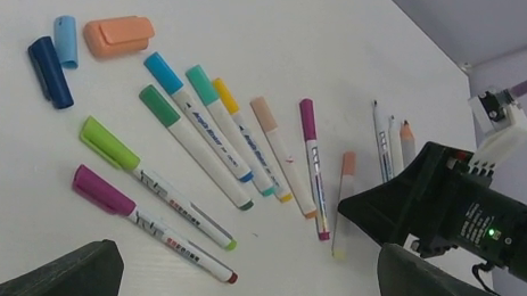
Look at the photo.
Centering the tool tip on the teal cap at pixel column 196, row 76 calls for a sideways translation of 1.9 inches to the left.
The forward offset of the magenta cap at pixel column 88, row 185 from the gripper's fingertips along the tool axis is 3.6 inches.
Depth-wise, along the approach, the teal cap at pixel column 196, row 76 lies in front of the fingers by 8.3 inches.
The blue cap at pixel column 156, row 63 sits 8.5 inches from the gripper's fingertips.
